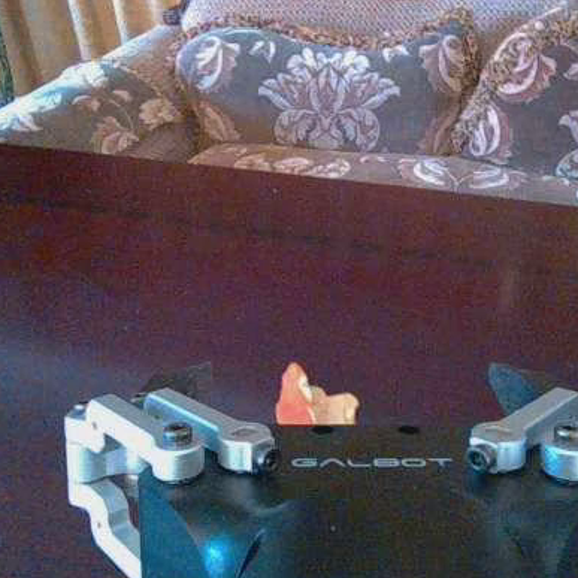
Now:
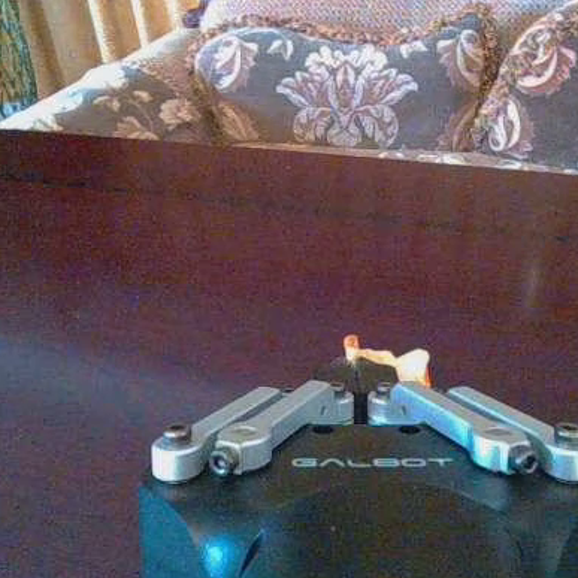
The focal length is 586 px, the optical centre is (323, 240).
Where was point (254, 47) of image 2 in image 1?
[236, 47]
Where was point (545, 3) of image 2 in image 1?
[526, 10]
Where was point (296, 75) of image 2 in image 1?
[278, 77]
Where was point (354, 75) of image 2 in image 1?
[336, 78]
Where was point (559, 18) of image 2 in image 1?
[539, 27]
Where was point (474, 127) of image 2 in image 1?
[454, 132]
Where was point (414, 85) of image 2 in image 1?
[396, 89]
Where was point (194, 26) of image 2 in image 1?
[176, 23]
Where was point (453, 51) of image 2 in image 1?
[435, 56]
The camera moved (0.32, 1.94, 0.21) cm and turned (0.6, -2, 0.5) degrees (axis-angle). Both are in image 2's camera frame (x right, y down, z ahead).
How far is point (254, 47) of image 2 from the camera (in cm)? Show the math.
Match in image 1: (236, 47)
Lens distortion: small
Without the rotation = (236, 47) rotated by (-0.6, 2, -0.5) degrees = (255, 55)
Parallax in y = 55 − 47 = 8 px, too small to triangulate
Depth ≈ 132.4 cm
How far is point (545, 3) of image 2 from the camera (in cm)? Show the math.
Match in image 1: (526, 10)
Lens distortion: small
Without the rotation = (526, 10) rotated by (-0.6, 2, -0.5) degrees = (546, 12)
Parallax in y = 12 − 3 = 9 px, too small to triangulate
Depth ≈ 127.5 cm
